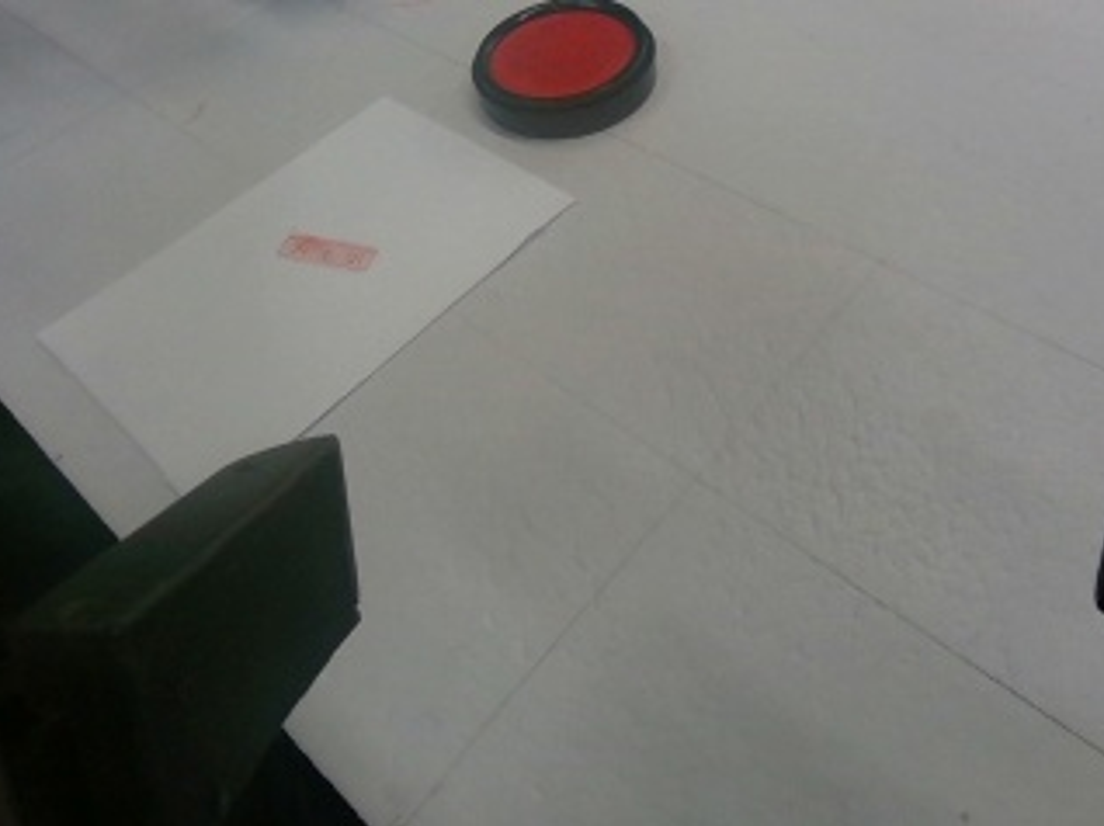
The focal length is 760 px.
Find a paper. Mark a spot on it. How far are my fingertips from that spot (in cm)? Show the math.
Where the fingertips would meet: at (714, 459), depth ≈ 11.2 cm
Paper: at (234, 338), depth ≈ 23.7 cm
Forward = object depth - fingertip depth = 23.7 - 11.2 = 12.5 cm
Right of the fingertips ≈ -14.1 cm
Down from the fingertips ≈ -3.1 cm
Total distance = √(forward² + right² + down²) = √(12.5² + (-14.1)² + (-3.1)²) = 19.1 cm
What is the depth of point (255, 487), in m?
0.078
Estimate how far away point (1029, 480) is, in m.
0.188
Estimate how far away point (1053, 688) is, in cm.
16.3
